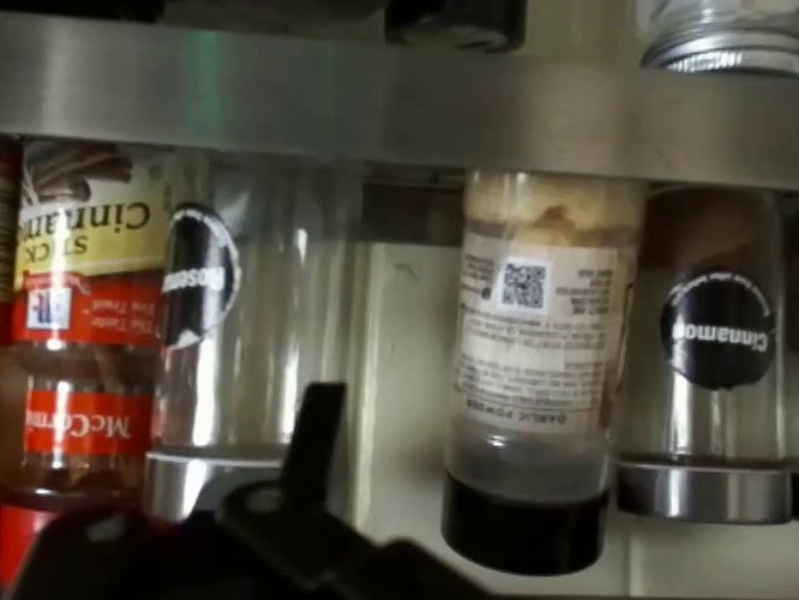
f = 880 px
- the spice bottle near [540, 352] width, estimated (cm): 3.5
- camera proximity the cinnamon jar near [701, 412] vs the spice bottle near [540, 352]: spice bottle
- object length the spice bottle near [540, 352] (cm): 8.4
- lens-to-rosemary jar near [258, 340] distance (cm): 18.6
